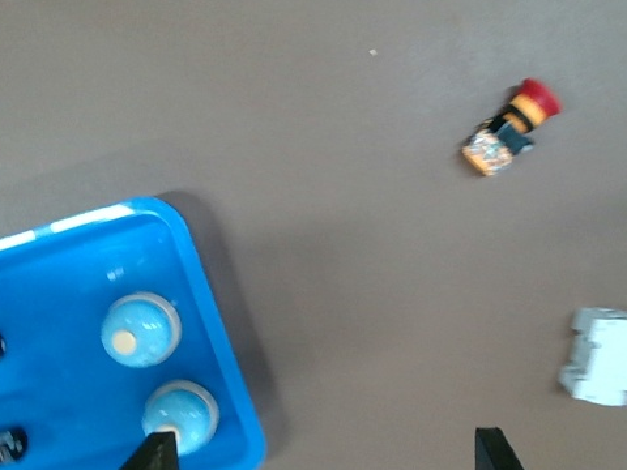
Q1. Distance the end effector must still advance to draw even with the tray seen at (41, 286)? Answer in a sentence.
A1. Measured along the approach axis, the fingertips are short of the tray seen at (41, 286) by 11.3 in.

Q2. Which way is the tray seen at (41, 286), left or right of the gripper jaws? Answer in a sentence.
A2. The tray seen at (41, 286) is positioned to the gripper's left.

